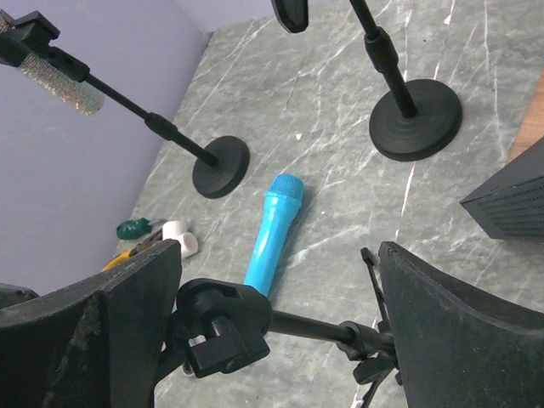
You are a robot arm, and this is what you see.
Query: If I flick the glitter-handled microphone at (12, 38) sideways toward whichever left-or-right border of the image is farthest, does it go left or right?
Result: Right
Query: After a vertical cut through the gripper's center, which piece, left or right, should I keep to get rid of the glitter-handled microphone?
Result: Right
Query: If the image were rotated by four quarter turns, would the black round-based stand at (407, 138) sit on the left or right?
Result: Right
